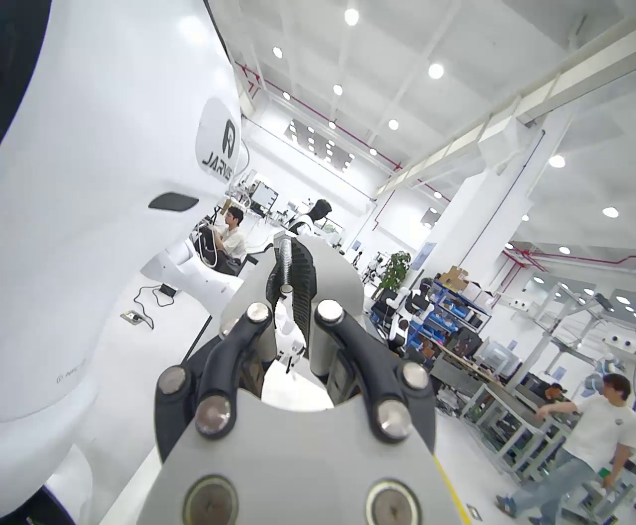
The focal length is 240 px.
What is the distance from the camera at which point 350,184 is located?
7.79m

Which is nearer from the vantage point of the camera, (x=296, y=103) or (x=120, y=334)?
(x=120, y=334)

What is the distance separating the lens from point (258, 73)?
23.120 feet

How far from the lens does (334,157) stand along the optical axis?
782.0 centimetres

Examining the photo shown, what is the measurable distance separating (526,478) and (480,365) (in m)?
1.56

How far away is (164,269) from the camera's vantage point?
577mm

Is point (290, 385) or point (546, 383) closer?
point (290, 385)

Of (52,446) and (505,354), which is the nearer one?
(52,446)

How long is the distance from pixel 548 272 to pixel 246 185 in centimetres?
933.4

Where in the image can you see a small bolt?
(283,263)

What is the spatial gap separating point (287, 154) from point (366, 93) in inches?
117.14

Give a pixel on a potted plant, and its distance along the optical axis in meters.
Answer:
[396,268], 5.237 meters

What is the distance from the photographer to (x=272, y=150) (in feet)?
25.06

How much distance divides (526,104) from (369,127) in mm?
3998

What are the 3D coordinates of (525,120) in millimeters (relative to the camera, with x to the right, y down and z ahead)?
(3489, -2125, 3518)

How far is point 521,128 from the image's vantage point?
3.63 metres

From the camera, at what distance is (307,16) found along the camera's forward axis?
4453mm

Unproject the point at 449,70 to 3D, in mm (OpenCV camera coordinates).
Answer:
(2512, -3223, 3977)

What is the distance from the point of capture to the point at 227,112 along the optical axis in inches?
8.48
